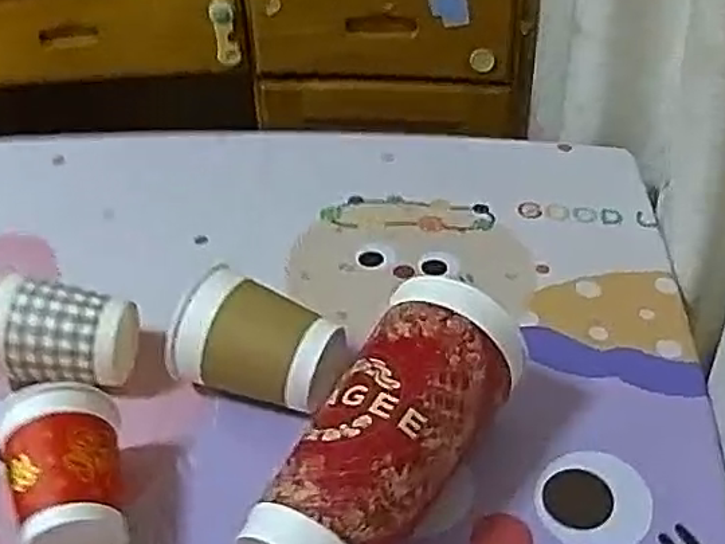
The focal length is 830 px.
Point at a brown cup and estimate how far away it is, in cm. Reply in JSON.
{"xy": [261, 348], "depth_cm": 56.1}
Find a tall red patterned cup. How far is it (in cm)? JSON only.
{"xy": [388, 462], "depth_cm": 45.8}
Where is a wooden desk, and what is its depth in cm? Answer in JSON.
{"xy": [153, 6], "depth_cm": 131.1}
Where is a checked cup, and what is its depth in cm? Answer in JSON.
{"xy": [55, 335], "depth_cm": 58.4}
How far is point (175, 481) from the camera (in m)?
0.56
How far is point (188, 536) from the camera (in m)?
0.53
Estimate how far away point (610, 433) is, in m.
0.56
